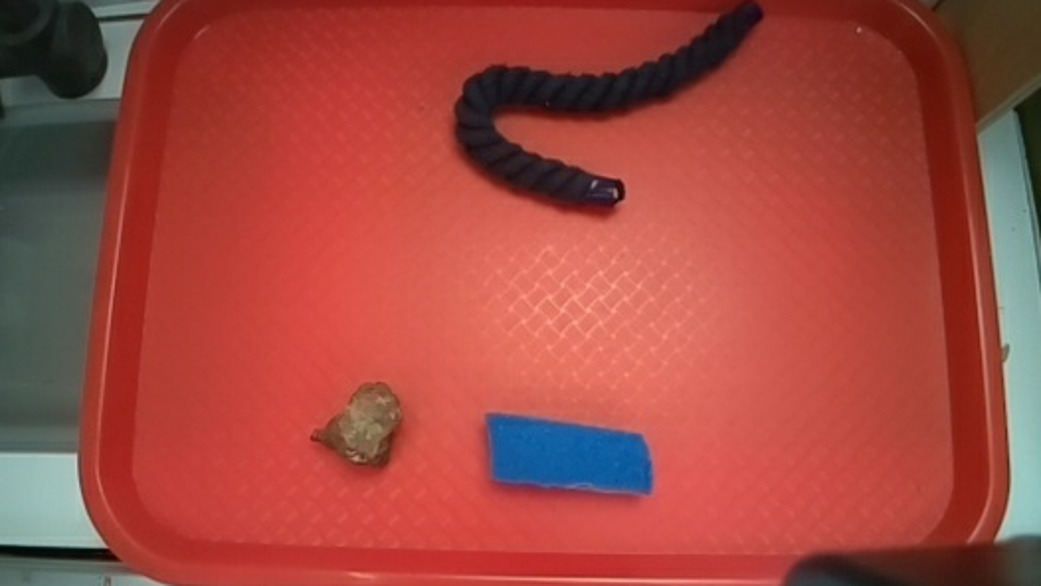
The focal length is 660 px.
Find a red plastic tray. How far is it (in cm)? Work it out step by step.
Location: (962, 299)
Opposite edges: (99, 275), (991, 283)
Size in pixels = √((991 - 99)² + (283 - 275)²) = 892 px
True size ≈ 40.7 cm
Distance from the camera = focal length × true size / size in pixels = 660 × 40.7 / 892 = 30.1 cm
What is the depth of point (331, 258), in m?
0.30
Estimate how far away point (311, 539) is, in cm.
28.5
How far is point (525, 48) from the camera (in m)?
0.32
